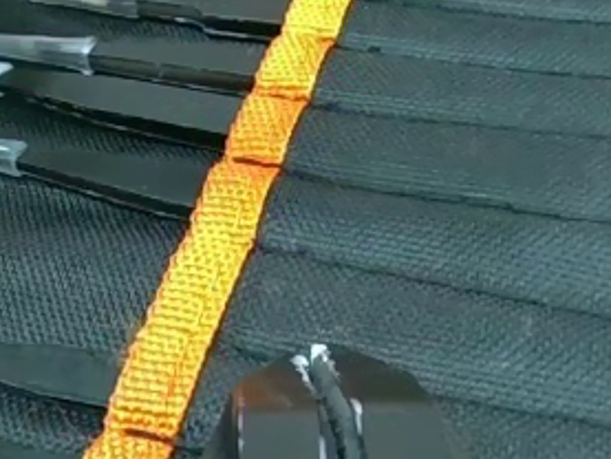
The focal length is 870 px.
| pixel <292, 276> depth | 11.9 centimetres. |
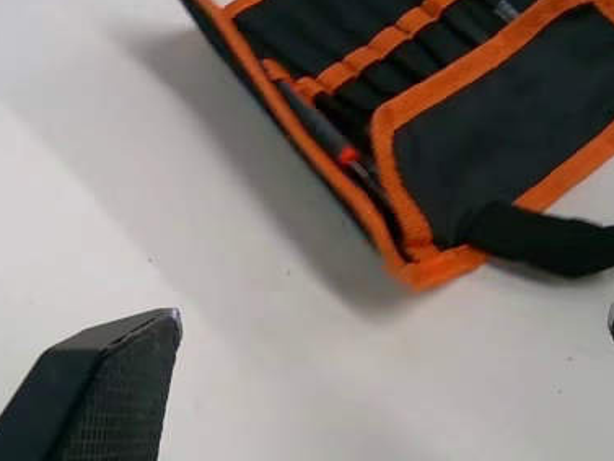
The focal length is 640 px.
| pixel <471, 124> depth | 23.9 centimetres. |
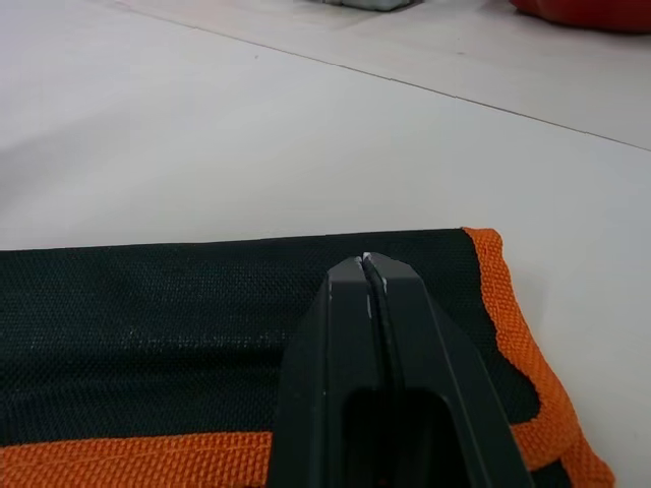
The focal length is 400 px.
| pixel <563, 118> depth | 19.7 centimetres. |
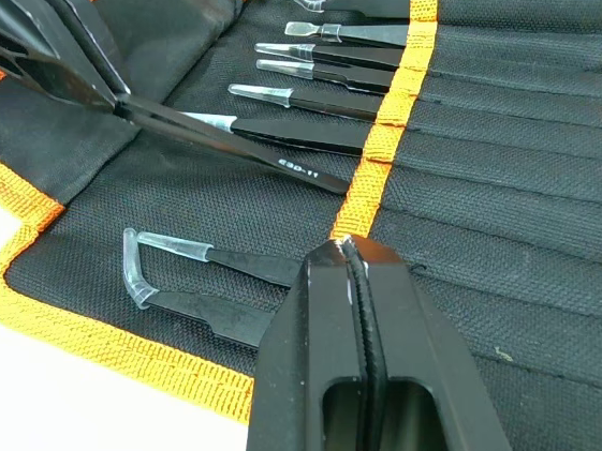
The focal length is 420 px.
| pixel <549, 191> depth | 10.9 centimetres. |
